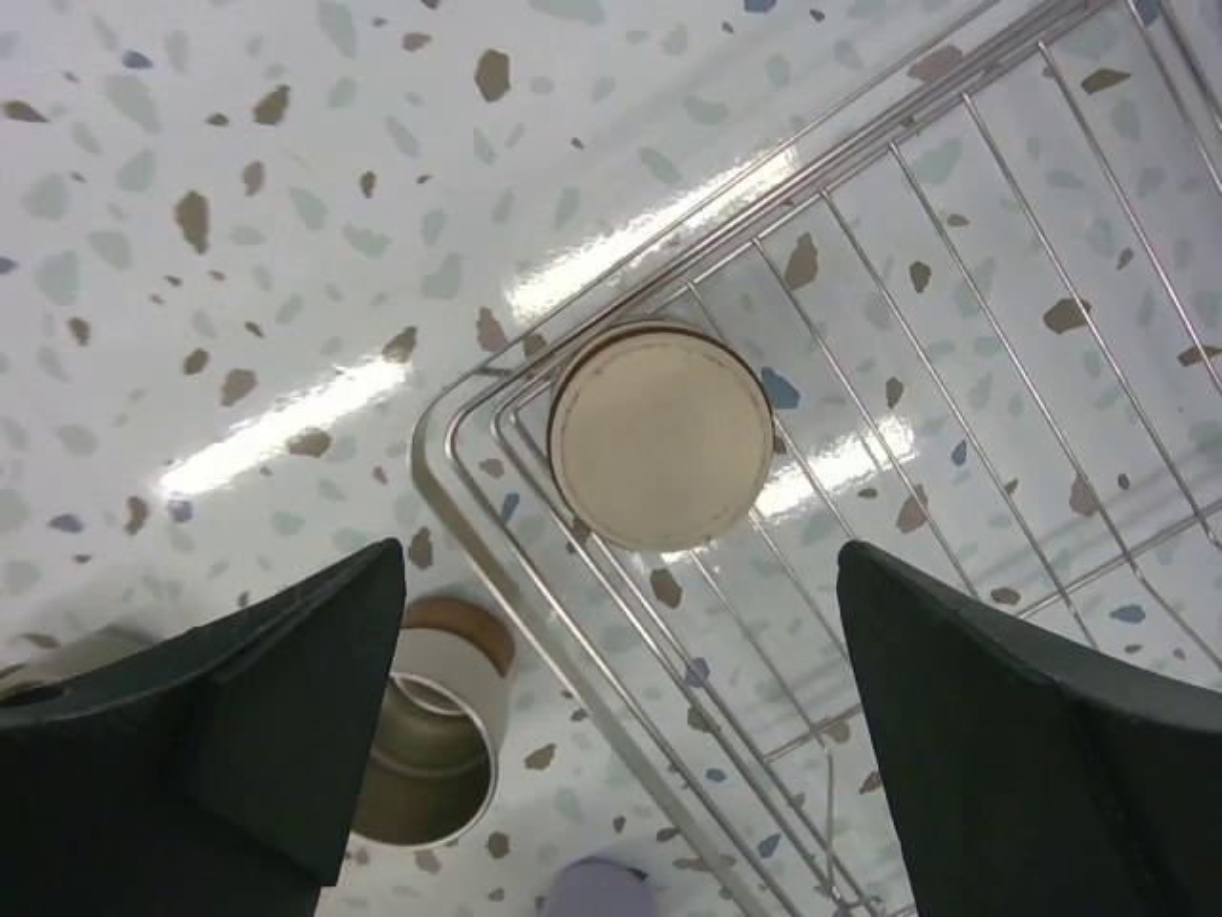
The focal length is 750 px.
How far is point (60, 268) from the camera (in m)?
0.32
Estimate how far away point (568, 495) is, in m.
0.22
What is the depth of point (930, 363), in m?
0.32
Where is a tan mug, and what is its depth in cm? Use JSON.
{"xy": [443, 721], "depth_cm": 35.9}
